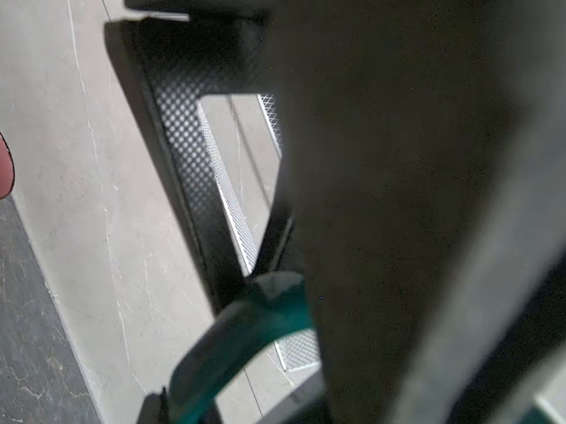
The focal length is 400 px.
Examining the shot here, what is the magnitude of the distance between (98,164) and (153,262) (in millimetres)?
162

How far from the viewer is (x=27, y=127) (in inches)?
20.66

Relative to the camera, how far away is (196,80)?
8.3cm

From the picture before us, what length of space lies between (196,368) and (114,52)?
6.2cm

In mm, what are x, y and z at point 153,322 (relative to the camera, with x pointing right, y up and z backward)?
(-202, -159, -596)

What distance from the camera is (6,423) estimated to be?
378mm

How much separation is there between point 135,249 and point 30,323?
6.74 inches

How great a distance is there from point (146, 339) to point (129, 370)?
54mm

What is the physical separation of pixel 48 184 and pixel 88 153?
0.077 meters

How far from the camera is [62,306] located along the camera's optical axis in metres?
0.570

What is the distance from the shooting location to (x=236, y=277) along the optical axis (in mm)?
99

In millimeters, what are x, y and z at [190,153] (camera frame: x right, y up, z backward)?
(-21, 12, -85)

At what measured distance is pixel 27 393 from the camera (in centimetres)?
42.3

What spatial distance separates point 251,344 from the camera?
7.7 cm

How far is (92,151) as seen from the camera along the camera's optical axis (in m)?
0.546

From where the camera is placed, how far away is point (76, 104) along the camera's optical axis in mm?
533

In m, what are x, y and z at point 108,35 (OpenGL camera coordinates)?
(-0.035, 0.033, -0.073)
